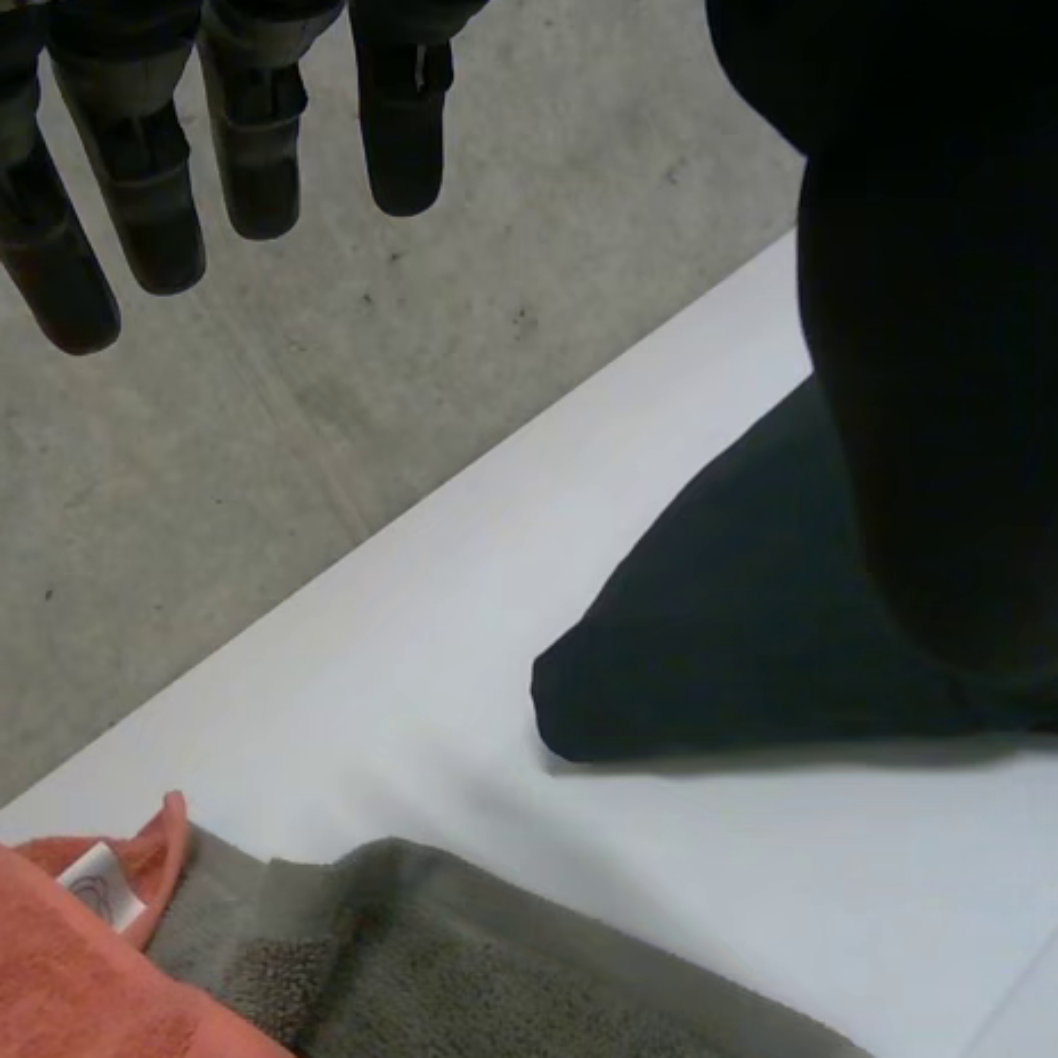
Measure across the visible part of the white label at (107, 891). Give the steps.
Real size ~ 3.1 cm
Endpoints: (79, 859), (132, 920)
Size in the image = sqrt((132 - 79)**2 + (920 - 859)**2) = 81 px
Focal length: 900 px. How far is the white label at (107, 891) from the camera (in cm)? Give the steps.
Depth = focal length * real size / size in the image = 900 * 3.1 / 81 = 34.4 cm
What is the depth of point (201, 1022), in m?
0.24
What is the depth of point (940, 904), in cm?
20.3
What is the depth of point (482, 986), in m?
0.24
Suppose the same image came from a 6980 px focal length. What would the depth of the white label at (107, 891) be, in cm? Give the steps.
Depth = focal length * real size / size in the image = 6980 * 3.1 / 81 = 267.1 cm
